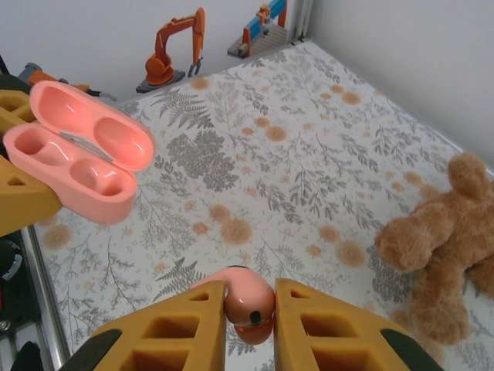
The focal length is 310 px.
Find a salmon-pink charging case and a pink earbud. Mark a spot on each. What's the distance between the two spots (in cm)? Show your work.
Salmon-pink charging case: pixel (82, 147), depth ≈ 14.3 cm
Pink earbud: pixel (249, 301), depth ≈ 8.4 cm
Difference across the image ≈ 9.3 cm
Depth difference = 14.3 - 8.4 = 5.9 cm
Straight-line distance = sqrt(difference across the image^2 + depth difference^2) = sqrt(9.3^2 + 5.9^2) = 11.0 cm
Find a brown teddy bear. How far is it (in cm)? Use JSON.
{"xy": [444, 239], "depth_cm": 38.0}
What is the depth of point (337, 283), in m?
0.425
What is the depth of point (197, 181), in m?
0.519
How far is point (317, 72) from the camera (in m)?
0.708
